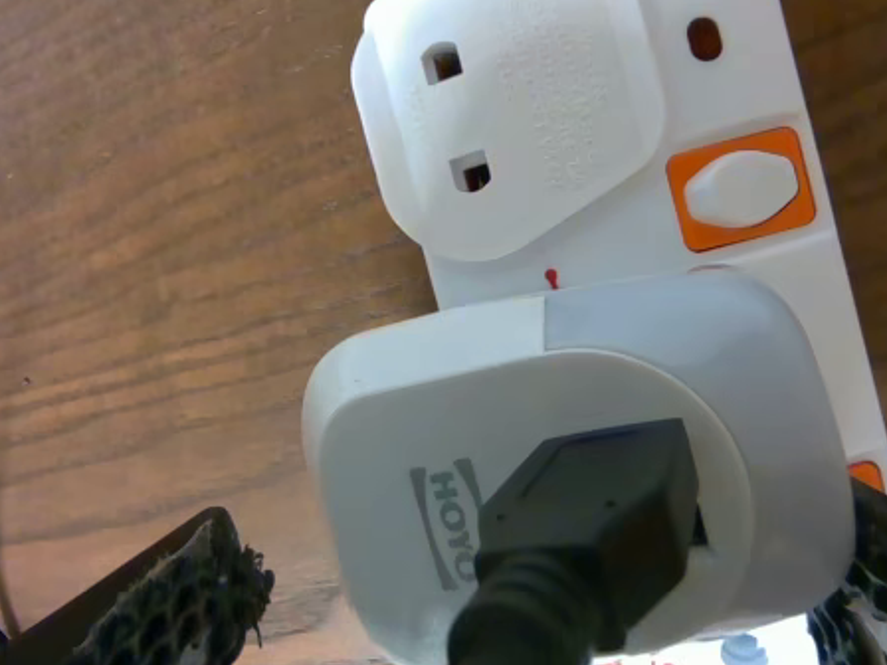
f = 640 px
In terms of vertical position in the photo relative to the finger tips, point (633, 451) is further up.
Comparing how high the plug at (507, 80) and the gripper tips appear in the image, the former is higher.
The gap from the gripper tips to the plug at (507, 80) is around 2.8 in.
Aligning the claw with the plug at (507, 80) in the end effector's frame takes 0.1 in to the right and 2.5 in up.
